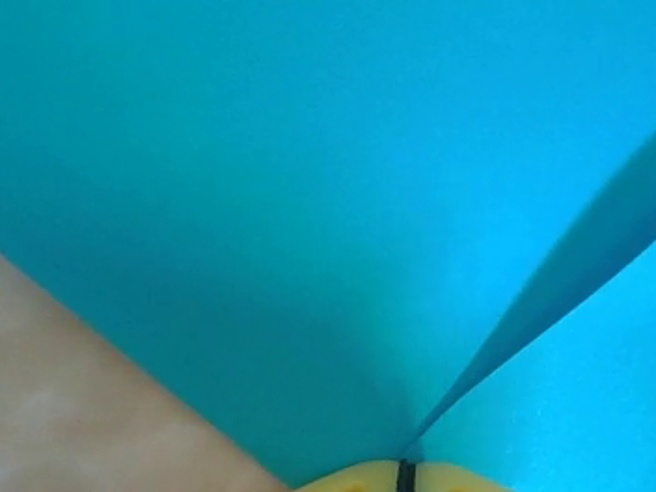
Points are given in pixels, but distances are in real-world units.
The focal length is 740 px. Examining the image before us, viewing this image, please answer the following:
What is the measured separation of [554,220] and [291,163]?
36mm

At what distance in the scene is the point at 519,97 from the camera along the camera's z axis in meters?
0.086

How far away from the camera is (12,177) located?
0.069 meters

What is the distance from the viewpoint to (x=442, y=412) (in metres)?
0.092

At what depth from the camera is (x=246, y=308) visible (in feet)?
0.262

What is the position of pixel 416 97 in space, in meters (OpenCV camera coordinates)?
(0.010, -0.016, 0.081)

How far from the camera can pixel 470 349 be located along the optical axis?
3.60 inches

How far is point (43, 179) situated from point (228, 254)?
0.019 m

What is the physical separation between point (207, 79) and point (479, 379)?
5.0 cm

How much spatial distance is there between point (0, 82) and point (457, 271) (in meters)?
0.052

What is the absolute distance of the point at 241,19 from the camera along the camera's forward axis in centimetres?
7.2

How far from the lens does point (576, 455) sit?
10.2 centimetres

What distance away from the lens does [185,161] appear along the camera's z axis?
7.4 cm

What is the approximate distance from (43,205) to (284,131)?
0.024 m

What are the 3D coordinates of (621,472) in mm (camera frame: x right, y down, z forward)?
(44, 34, 107)

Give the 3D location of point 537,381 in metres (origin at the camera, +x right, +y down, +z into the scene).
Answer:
(0.028, 0.018, 0.097)

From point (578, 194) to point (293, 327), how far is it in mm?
40

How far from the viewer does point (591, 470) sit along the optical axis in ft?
0.342
